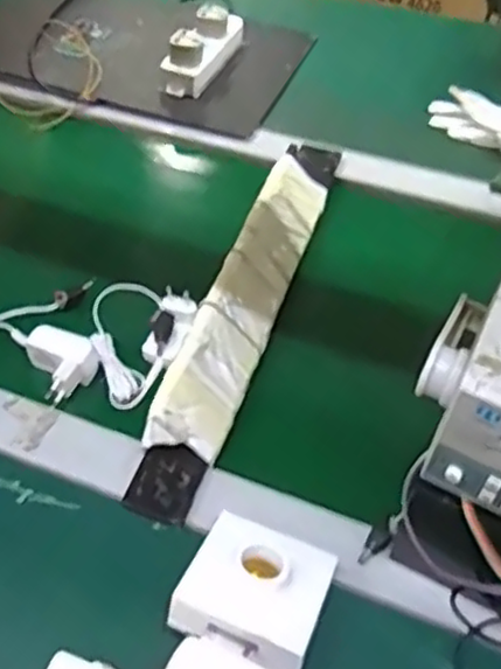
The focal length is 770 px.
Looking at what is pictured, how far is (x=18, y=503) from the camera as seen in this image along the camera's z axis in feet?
1.91

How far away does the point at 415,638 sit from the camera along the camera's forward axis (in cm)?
54.4

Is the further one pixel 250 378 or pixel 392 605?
pixel 250 378

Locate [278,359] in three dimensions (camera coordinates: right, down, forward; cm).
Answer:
(2.5, 2.2, 69.3)

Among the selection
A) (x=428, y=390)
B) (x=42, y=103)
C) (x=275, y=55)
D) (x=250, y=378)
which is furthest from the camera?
(x=275, y=55)

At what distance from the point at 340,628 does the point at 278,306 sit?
0.29m

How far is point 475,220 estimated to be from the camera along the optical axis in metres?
0.83

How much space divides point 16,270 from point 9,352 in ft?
1.30

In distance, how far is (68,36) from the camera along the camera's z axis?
1.00m

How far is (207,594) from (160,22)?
32.91 inches

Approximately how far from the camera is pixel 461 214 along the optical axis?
2.759 feet

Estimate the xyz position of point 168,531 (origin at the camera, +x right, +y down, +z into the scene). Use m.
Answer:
(-0.060, 0.144, 0.574)

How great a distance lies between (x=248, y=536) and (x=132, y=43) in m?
0.76

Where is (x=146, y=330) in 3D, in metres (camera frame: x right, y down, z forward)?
(-0.093, -0.003, 0.682)

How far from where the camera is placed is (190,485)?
59.5 cm

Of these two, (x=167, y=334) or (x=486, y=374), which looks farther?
(x=167, y=334)

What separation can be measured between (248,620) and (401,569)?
0.13 metres

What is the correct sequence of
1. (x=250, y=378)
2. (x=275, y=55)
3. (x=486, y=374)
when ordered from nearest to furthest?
(x=486, y=374), (x=250, y=378), (x=275, y=55)

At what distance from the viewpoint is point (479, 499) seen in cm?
46.0

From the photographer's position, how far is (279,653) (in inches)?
19.05

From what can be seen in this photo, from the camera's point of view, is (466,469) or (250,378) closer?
(466,469)

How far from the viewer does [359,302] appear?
704mm

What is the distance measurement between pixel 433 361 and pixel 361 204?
424 millimetres
